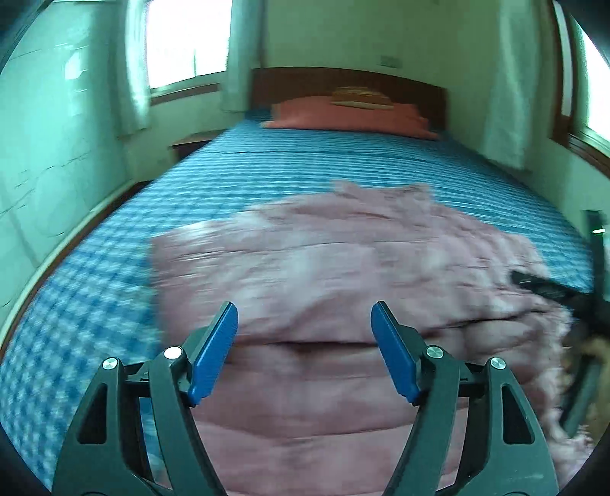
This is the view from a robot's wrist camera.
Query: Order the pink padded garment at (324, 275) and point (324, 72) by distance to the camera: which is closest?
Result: The pink padded garment at (324, 275)
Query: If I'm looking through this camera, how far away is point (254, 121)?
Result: 1311 mm
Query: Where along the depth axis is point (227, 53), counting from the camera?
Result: 1115 mm
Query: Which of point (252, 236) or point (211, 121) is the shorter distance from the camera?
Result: Point (252, 236)
